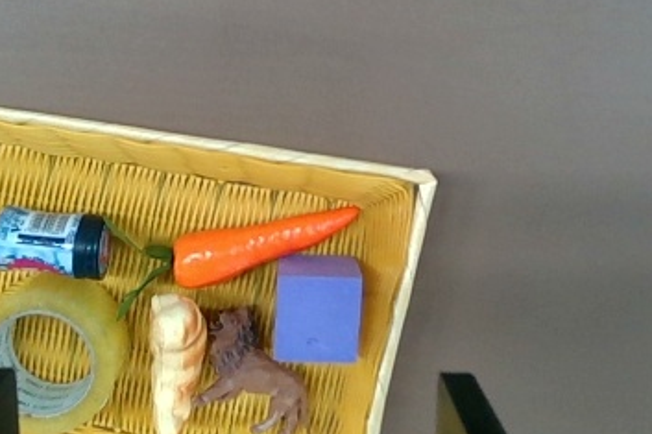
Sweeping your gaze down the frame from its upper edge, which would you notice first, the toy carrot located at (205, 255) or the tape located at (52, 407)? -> the toy carrot
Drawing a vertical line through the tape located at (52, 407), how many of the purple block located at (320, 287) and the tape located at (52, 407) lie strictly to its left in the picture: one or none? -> none
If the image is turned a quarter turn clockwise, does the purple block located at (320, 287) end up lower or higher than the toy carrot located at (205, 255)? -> lower
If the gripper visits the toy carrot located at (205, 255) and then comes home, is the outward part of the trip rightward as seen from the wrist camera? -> no
